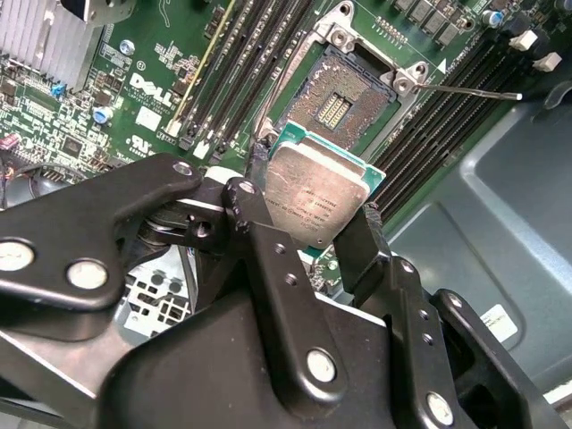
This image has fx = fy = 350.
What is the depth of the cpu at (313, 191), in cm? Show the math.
Real size ≈ 4.2 cm
Edges: (267, 163), (353, 215)
Size in pixels = √((353 − 267)² + (215 − 163)²) = 100 px
Distance from the camera = focal length × real size / size in pixels = 350 × 4.2 / 100 = 14.7 cm
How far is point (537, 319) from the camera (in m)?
0.147
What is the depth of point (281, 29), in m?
0.194
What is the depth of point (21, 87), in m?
0.212
